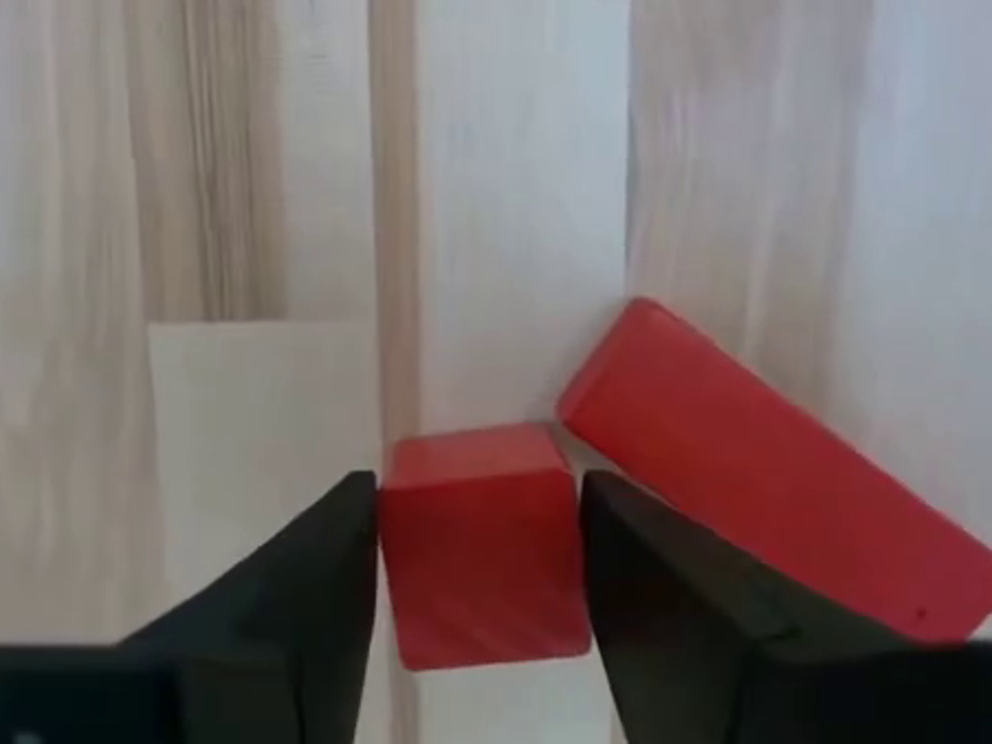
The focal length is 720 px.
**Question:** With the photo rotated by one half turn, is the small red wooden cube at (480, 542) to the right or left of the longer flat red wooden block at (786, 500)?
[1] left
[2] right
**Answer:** 2

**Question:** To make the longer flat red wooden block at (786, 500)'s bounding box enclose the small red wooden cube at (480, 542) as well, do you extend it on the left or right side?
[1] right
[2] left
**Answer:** 2

